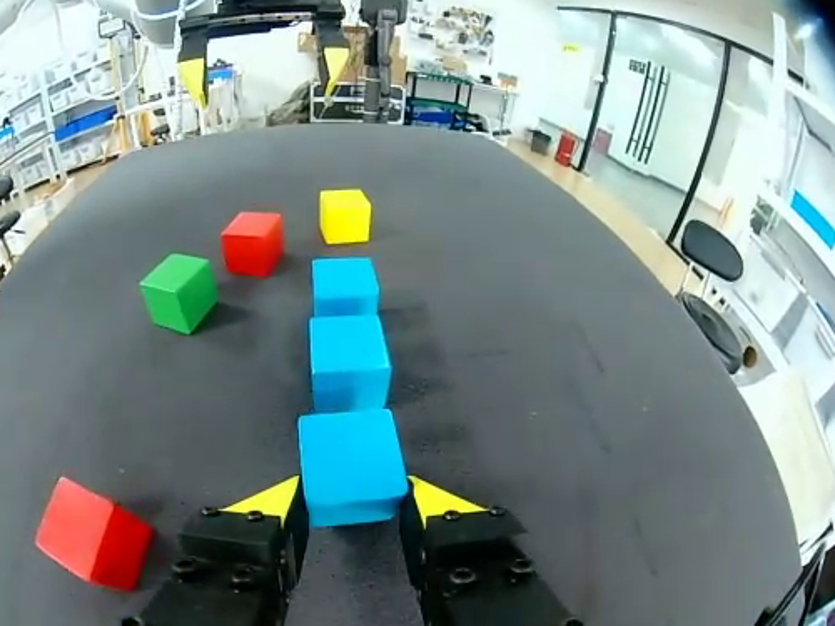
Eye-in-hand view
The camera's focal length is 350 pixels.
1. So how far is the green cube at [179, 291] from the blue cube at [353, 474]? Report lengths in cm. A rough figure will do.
13 cm
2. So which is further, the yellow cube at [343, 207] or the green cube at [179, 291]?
the yellow cube
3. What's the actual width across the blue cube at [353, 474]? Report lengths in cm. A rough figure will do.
3 cm
